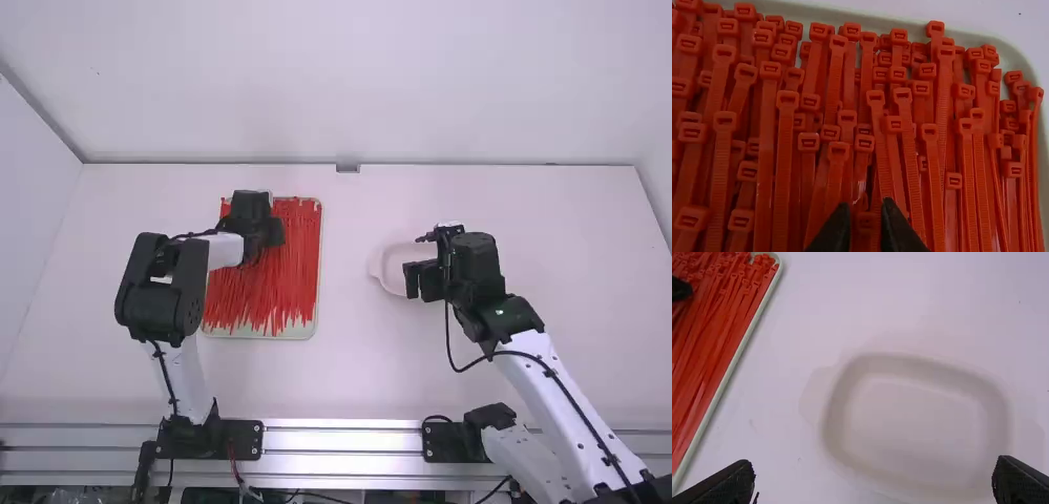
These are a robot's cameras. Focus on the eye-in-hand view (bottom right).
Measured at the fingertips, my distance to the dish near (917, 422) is 0.197 meters.
